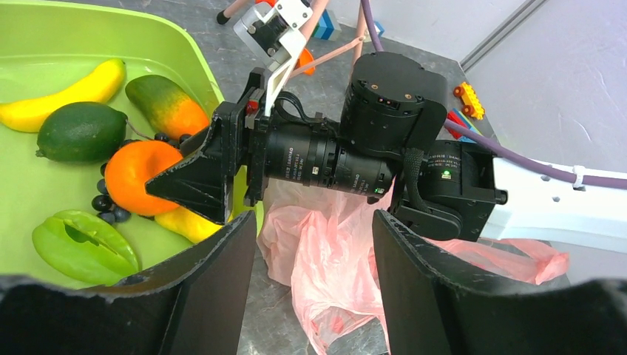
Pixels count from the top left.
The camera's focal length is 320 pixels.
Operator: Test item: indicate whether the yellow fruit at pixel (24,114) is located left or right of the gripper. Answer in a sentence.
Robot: With the gripper as reference, the yellow fruit at pixel (24,114) sits to the left.
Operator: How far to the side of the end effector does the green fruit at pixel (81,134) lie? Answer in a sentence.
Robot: For the fingers to line up with the green fruit at pixel (81,134), the hand should shift 24.6cm left.
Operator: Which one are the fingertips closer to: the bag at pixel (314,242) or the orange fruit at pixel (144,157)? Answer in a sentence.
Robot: Of the bag and the orange fruit at pixel (144,157), the fingers are closer to the bag.
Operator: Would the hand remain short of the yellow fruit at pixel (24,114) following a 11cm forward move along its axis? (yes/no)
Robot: Yes.
